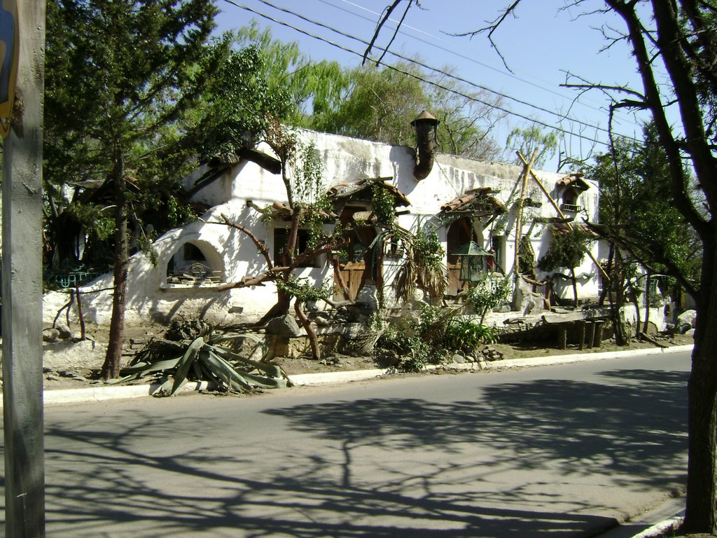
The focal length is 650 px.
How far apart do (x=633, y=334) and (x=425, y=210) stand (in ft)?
25.7

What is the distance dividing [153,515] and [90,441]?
243 centimetres

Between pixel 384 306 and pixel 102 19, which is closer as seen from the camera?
pixel 102 19

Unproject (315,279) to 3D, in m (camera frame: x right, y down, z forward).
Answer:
(-1.11, 0.28, 16.73)

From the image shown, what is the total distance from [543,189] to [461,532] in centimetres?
1805

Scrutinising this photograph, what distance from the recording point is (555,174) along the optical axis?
78.0 ft

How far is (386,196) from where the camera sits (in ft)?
49.1

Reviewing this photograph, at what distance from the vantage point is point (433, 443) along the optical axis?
748 centimetres

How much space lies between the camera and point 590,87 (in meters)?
5.22

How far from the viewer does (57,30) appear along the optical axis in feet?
30.7

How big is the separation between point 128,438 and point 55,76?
546 centimetres

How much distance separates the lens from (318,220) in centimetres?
1387

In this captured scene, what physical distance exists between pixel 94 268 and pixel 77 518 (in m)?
10.3

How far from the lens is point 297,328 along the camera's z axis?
13.2 metres

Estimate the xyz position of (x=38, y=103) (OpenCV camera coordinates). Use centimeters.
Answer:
(-144, -74, 291)

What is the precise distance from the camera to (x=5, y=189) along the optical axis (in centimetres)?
279

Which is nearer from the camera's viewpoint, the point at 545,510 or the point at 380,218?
the point at 545,510

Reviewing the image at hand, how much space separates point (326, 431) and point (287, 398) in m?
2.38

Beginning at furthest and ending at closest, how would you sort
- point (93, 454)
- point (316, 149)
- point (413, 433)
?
point (316, 149) → point (413, 433) → point (93, 454)

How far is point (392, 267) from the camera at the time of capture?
18109 mm

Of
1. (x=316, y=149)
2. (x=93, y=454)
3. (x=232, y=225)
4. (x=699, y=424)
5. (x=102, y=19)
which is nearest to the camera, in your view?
(x=699, y=424)

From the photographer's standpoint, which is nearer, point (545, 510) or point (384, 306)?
point (545, 510)

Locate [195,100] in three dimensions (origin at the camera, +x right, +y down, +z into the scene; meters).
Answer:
(-2.70, -2.79, 10.77)
